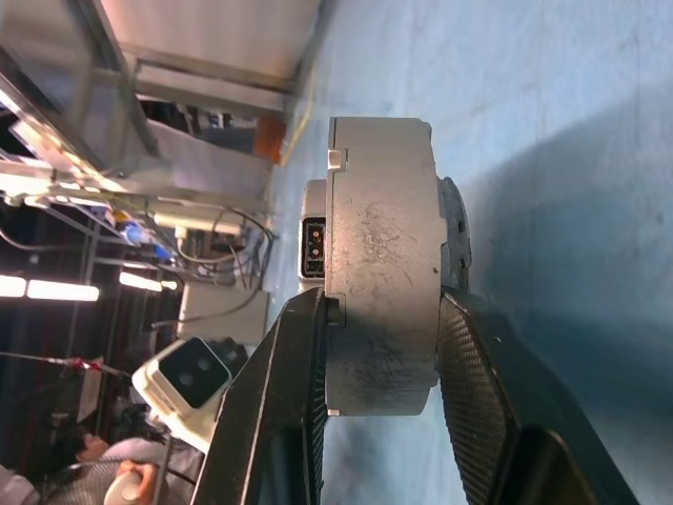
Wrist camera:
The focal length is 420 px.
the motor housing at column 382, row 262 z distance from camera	9.1 cm
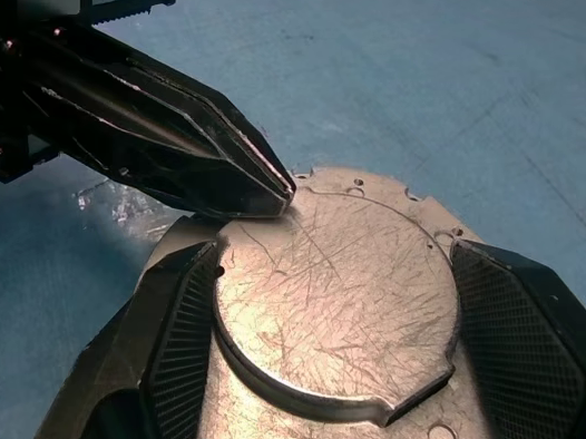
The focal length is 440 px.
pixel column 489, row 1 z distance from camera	30.4 cm
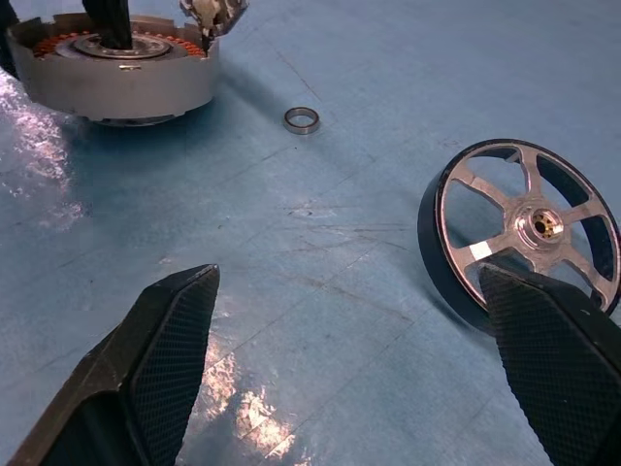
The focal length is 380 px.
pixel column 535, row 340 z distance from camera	7.8 cm
